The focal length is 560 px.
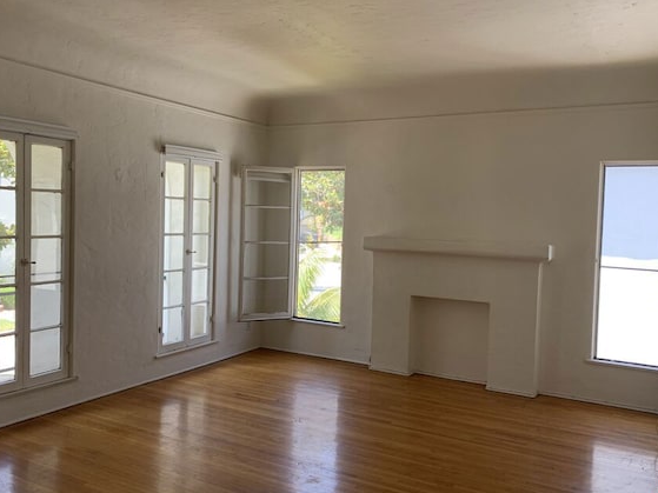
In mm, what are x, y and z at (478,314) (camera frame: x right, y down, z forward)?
(1569, 716, 5863)

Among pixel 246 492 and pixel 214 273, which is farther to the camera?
pixel 214 273

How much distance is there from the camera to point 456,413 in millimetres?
4909

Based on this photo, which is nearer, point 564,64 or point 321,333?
point 564,64

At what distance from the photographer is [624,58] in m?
4.62

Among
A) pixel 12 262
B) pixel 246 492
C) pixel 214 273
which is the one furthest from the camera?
pixel 214 273

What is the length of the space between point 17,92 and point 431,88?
3.83m

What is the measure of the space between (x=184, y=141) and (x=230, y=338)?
7.77 ft

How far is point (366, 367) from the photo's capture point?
6385mm

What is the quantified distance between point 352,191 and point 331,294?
1.29 metres

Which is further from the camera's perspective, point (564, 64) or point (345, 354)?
point (345, 354)

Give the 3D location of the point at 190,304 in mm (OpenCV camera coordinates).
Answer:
(-1481, 615, 6054)

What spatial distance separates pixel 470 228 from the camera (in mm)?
5880

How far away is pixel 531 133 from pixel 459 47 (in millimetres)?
1489

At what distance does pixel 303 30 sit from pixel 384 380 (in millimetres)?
3542

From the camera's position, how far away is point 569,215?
5366 millimetres

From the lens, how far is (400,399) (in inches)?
207

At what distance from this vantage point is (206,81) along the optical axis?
5.91 metres

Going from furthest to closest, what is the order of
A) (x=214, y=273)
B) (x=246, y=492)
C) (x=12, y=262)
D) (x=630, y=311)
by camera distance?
1. (x=214, y=273)
2. (x=630, y=311)
3. (x=12, y=262)
4. (x=246, y=492)

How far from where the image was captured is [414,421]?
4.68 m

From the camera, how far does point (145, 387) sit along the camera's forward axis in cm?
548

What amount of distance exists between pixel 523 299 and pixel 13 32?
490cm

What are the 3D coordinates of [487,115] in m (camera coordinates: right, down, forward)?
(1.64, -1.35, 5.74)
